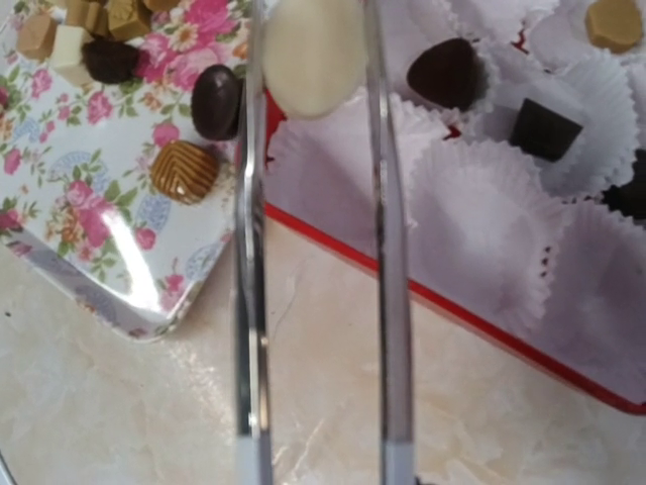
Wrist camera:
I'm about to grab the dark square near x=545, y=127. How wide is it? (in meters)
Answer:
0.025 m.
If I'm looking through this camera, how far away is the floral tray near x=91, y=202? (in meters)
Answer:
0.261 m.
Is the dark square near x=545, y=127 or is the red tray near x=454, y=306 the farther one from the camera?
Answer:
The dark square.
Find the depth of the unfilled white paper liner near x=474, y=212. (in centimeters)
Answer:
21.8 cm.
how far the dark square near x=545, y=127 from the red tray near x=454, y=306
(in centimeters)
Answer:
8.7 cm.
